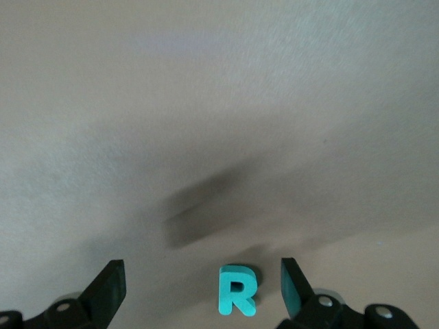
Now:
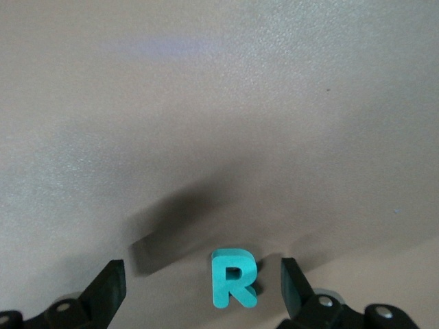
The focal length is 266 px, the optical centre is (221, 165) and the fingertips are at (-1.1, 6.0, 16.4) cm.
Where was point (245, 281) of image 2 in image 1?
[247, 294]
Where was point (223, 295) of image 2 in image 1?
[228, 304]
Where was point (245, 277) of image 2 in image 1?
[247, 290]
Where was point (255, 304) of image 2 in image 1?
[254, 313]
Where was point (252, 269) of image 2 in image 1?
[253, 284]
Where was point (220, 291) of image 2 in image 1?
[225, 301]
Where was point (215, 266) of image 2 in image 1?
[221, 280]
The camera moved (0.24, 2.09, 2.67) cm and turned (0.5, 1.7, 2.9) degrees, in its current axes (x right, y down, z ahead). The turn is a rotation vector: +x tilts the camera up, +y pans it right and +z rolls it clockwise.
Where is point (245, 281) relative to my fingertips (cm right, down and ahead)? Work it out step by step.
In image 1: (247, 294)
Lens distortion: small
With the camera's turn undone = (247, 294) rotated by (-0.5, -1.7, -2.9) degrees = (246, 295)
Shift in y = 295 - 281 = 14 px
Pixels from centre = 295 - 165 = 130 px
Depth = (focal length * move down - pixels from centre * move ahead) / shift = (266 * 2.09 - 130 * 2.67) / 14 = (555.94 - 347.1) / 14 = 208.84 / 14 = 14.9 cm
Right of the camera = (x - centre x) * depth / focal length = (245 - 221) * 14.9 / 266 = 1.3 cm
Down from the camera = (y - centre y) * depth / focal length = (281 - 165) * 14.9 / 266 = 6.5 cm
Offset = (right, down, depth) - fingertips = (1.3, 6.5, 14.9) - (-1.1, 6.0, 16.4) = (2.4, 0.5, -1.5) cm
If I closed now, would that point be between the fingertips? maybe
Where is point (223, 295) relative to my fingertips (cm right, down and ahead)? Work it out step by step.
In image 1: (228, 304)
Lens distortion: small
With the camera's turn undone = (228, 304) rotated by (-0.5, -1.7, -2.9) degrees = (227, 307)
Shift in y = 307 - 295 = 12 px
Pixels from centre = 307 - 165 = 142 px
Depth = (focal length * move down - pixels from centre * move ahead) / shift = (266 * 2.09 - 142 * 2.67) / 12 = (555.94 - 379.14) / 12 = 176.8 / 12 = 14.7 cm
Right of the camera = (x - centre x) * depth / focal length = (223 - 221) * 14.7 / 266 = 0.1 cm
Down from the camera = (y - centre y) * depth / focal length = (295 - 165) * 14.7 / 266 = 7.2 cm
Offset = (right, down, depth) - fingertips = (0.1, 7.2, 14.7) - (-1.1, 6.0, 16.4) = (1.2, 1.2, -1.7) cm
If I closed now, would that point be between the fingertips? maybe
